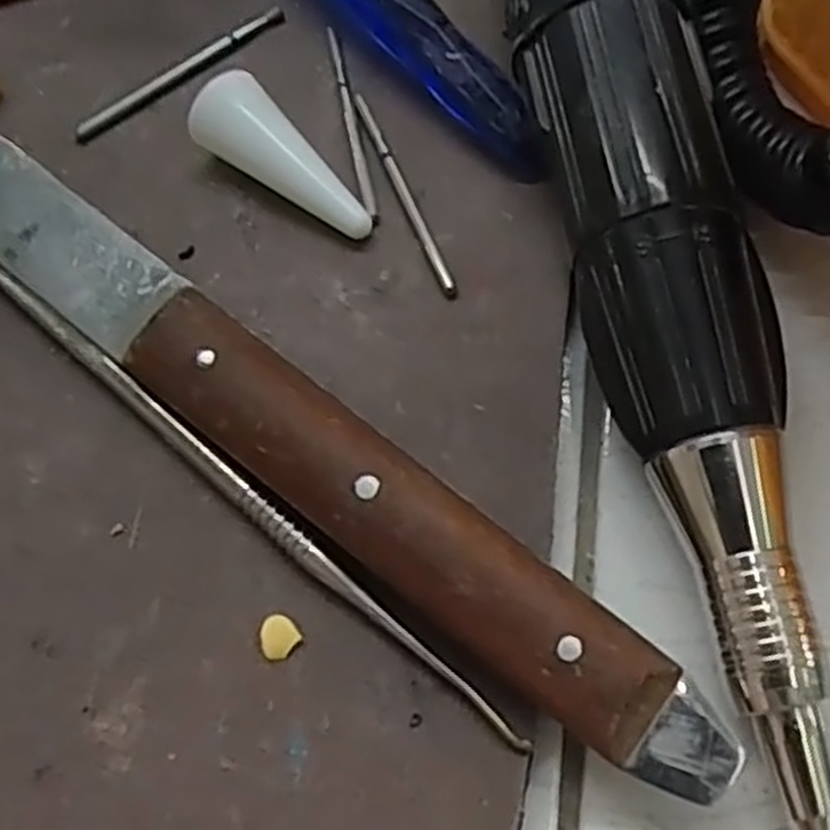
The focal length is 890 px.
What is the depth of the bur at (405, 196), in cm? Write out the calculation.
Opposite edges: (357, 93), (454, 298)
Real size ≈ 3.9 cm
Size in the image = sqrt((454 - 357)^2 + (298 - 93)^2) = 227 px
Depth = focal length * real size / size in the image = 890 * 3.9 / 227 = 15.3 cm
